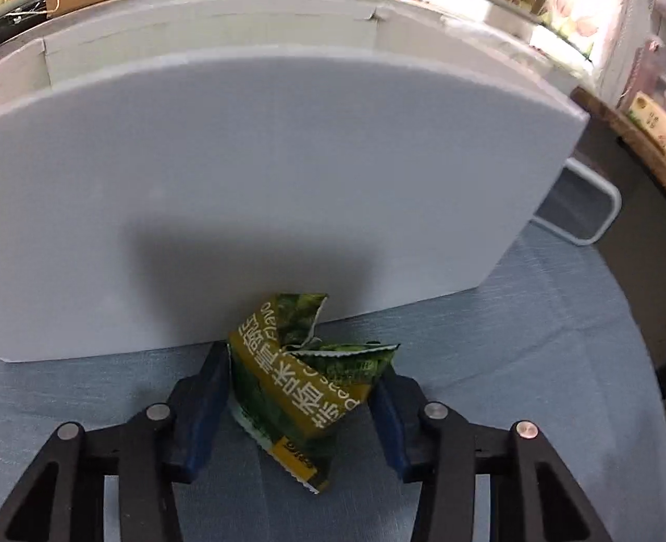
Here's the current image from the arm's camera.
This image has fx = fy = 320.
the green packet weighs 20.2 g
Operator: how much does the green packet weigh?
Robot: 20.2 g
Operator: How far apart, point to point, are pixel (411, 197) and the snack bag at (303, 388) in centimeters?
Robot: 6.9
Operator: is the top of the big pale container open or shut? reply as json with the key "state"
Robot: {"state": "open"}
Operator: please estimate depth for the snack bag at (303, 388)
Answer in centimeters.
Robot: 9.6
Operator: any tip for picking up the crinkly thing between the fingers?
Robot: squeeze gently so it doesn't tear
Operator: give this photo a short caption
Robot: gripper around a green snack packet
